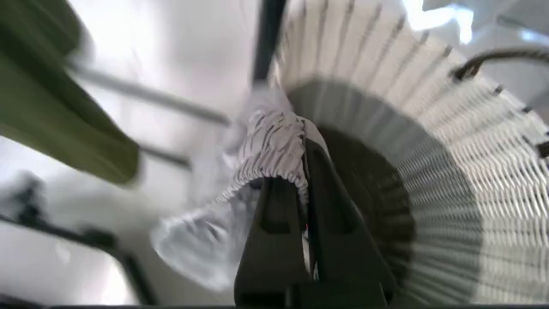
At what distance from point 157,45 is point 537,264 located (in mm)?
976

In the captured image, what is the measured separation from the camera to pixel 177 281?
26.36 inches

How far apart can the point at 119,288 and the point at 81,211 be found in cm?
21.4

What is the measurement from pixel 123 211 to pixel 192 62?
466 mm

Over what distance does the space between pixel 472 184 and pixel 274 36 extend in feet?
1.340

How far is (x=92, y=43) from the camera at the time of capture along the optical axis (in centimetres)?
81.1

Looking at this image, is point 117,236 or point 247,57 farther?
point 247,57

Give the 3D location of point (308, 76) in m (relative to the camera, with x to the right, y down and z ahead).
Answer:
(0.066, -0.142, 0.504)

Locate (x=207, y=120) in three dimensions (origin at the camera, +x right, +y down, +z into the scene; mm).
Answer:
(-183, -96, 784)

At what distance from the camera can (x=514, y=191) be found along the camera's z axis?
397 millimetres

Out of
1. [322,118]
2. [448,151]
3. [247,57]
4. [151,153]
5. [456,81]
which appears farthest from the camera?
[247,57]

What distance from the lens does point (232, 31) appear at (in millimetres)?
881

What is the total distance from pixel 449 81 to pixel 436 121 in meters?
0.086

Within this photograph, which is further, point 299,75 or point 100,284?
point 100,284

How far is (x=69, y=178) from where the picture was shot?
2.302 ft

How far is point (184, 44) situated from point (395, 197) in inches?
29.05

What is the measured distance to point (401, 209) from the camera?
61.4 centimetres

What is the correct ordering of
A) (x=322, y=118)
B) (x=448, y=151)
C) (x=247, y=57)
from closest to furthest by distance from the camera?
1. (x=448, y=151)
2. (x=322, y=118)
3. (x=247, y=57)

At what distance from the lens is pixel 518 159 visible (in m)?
0.383

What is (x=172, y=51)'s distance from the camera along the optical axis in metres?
0.837

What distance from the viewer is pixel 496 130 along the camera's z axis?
0.388 metres

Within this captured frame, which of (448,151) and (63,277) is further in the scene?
(63,277)

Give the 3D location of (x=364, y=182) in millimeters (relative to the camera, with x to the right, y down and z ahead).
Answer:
(223, 66, 661)
